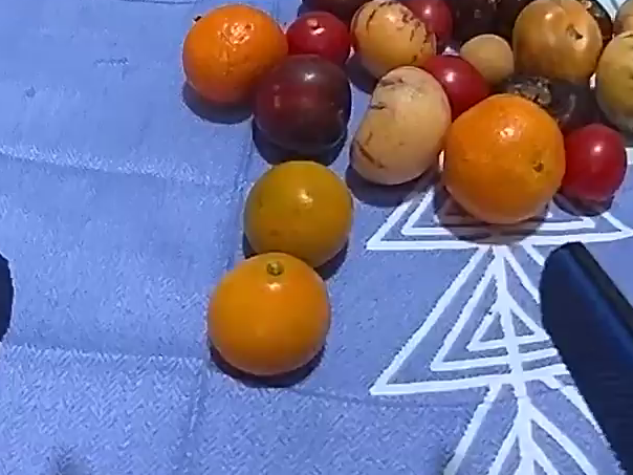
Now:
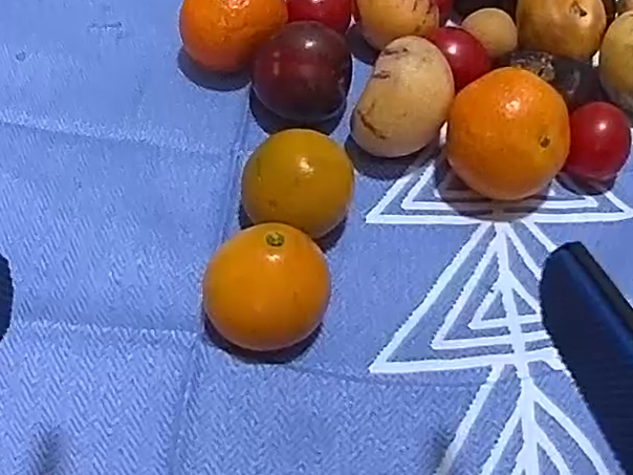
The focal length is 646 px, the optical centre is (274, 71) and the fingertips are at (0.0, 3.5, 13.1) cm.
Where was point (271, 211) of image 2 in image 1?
[273, 240]
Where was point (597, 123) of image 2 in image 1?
[593, 145]
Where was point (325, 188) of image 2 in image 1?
[325, 217]
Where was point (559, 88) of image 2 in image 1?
[553, 113]
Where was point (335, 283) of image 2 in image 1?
[336, 309]
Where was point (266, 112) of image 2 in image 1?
[268, 144]
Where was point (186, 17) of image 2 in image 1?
[189, 52]
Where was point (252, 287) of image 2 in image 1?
[254, 315]
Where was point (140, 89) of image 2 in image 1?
[146, 123]
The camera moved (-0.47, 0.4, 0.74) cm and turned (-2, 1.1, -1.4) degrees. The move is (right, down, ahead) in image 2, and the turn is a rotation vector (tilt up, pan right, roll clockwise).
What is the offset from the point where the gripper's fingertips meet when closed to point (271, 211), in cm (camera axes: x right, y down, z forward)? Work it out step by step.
In image 1: (273, 240)
Lens distortion: small
Without the rotation = (273, 240) rotated by (2, -1.1, 1.4) degrees = (257, 216)
Disparity in x = 257 - 271 = -14 px
Pixels from centre = 257 - 274 = -17 px
Depth = (focal length * move right - pixels from centre * move ahead) / disparity = (646 * (-0.47) - (-17) * 0.74) / (-14) = (-303.62 - (-12.58)) / (-14) = -291.04 / (-14) = 20.8 cm
Right of the camera = (x - centre x) * depth / focal length = (271 - 274) * 20.8 / 646 = -0.1 cm
Down from the camera = (y - centre y) * depth / focal length = (211 - 71) * 20.8 / 646 = 4.5 cm
From the fingertips = (right, down, depth) - fingertips = (-0.1, 4.5, 20.8) - (0.0, 3.5, 13.1) = (-0.1, 1.0, 7.7) cm
Between the fingers? no
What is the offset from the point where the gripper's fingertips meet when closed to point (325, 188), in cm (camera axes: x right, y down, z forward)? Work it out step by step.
In image 1: (325, 217)
Lens distortion: small
Without the rotation = (325, 217) rotated by (2, -1.1, 1.4) degrees = (309, 194)
Disparity in x = 309 - 325 = -16 px
Pixels from centre = 309 - 274 = 35 px
Depth = (focal length * move right - pixels from centre * move ahead) / disparity = (646 * (-0.47) - 35 * 0.74) / (-16) = (-303.62 - 25.9) / (-16) = -329.52 / (-16) = 20.6 cm
Right of the camera = (x - centre x) * depth / focal length = (325 - 274) * 20.6 / 646 = 1.6 cm
Down from the camera = (y - centre y) * depth / focal length = (188 - 71) * 20.6 / 646 = 3.7 cm
From the fingertips = (right, down, depth) - fingertips = (1.6, 3.7, 20.6) - (0.0, 3.5, 13.1) = (1.6, 0.2, 7.5) cm
Between the fingers? no
